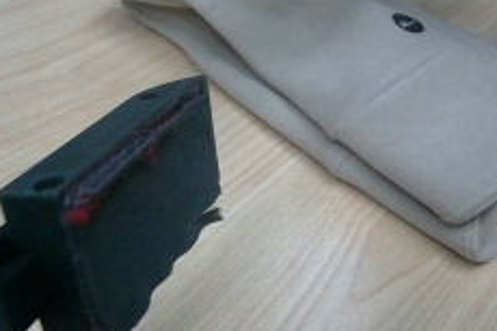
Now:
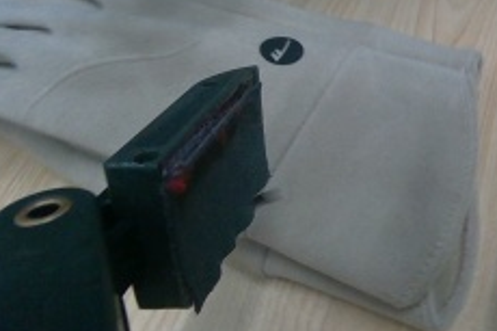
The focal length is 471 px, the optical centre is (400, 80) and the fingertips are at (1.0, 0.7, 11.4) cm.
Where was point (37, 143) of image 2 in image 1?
[197, 40]
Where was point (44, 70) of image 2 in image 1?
out of view
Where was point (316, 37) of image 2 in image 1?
[435, 27]
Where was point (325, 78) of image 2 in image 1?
[435, 51]
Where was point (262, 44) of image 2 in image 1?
[395, 14]
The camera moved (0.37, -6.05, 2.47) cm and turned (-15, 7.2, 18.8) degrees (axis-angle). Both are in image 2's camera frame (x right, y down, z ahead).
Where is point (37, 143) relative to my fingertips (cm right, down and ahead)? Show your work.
Same point in image 1: (197, 40)
Lens distortion: small
Corrected for the turn = (197, 40) rotated by (15, -7.2, -18.8) degrees = (89, -7)
Shift in y = -7 - 143 = -150 px
Pixels from centre = -7 - 80 = -87 px
Depth = (focal length * move down - pixels from centre * move ahead) / shift = (471 * (-6.05) - (-87) * 2.47) / (-150) = (-2849.55 - (-214.89)) / (-150) = -2634.66 / (-150) = 17.6 cm
Right of the camera = (x - centre x) * depth / focal length = (37 - 400) * 17.6 / 471 = -13.6 cm
Down from the camera = (y - centre y) * depth / focal length = (143 - 80) * 17.6 / 471 = 2.4 cm
From the fingertips = (right, down, depth) - fingertips = (-13.6, 2.4, 17.6) - (1.0, 0.7, 11.4) = (-14.6, 1.7, 6.2) cm
Between the fingers? no
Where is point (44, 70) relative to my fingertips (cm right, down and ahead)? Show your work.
Same point in image 1: out of view, so can't triangulate
Estimated depth: about 17.2 cm
Right of the camera: about -13.2 cm
Down from the camera: about -0.4 cm
From the fingertips = (right, down, depth) - fingertips = (-13.2, -0.4, 17.2) - (1.0, 0.7, 11.4) = (-14.2, -1.1, 5.8) cm
Between the fingers? no
